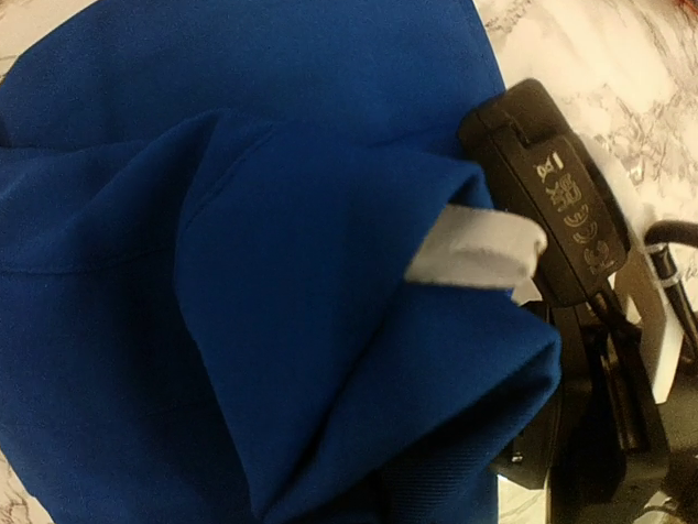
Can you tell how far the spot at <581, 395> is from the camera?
The spot at <581, 395> sits about 89mm away.
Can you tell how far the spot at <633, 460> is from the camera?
The spot at <633, 460> sits about 63mm away.
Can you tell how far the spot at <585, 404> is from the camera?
The spot at <585, 404> sits about 90mm away.
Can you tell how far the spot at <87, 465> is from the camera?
The spot at <87, 465> sits about 92mm away.
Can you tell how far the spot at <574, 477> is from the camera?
The spot at <574, 477> sits about 89mm away.
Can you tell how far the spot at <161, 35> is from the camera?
The spot at <161, 35> sits about 93mm away.
